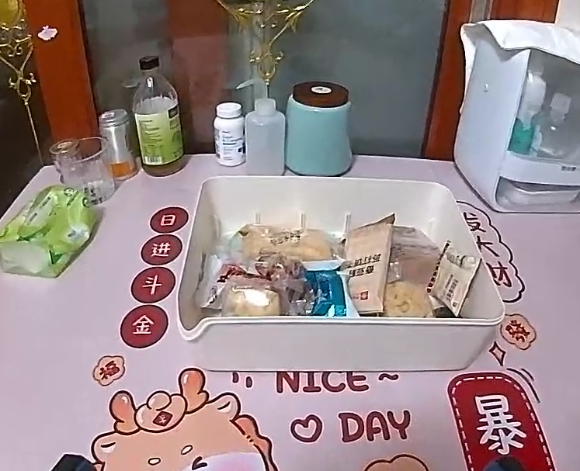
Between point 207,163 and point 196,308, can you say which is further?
point 207,163

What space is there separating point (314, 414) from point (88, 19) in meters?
0.69

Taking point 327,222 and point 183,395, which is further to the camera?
point 327,222

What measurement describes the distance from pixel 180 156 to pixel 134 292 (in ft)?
0.96

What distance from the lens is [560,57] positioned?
564mm

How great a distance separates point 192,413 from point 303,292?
161 millimetres

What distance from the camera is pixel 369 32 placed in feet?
2.42

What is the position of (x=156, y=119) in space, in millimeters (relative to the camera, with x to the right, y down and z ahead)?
(-200, -182, 698)

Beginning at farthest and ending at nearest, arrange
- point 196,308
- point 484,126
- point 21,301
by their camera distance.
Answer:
point 484,126, point 21,301, point 196,308

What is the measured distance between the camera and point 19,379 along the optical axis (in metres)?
0.44

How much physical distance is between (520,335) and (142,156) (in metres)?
0.61

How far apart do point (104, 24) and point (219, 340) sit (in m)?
0.58

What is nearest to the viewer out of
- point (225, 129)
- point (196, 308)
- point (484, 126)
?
point (196, 308)

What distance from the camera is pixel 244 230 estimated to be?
0.55m

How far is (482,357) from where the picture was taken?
19.07 inches

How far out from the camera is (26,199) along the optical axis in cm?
71.7

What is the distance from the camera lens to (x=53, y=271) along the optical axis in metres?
0.56

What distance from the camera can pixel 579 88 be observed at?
1.973ft

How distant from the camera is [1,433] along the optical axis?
1.269 feet

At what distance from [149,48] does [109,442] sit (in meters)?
0.61

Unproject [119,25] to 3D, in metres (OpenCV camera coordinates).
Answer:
(-0.273, -0.357, 0.703)

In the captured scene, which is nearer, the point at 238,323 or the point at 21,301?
the point at 238,323

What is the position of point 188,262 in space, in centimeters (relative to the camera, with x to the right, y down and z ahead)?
(-10.2, 2.6, 47.3)
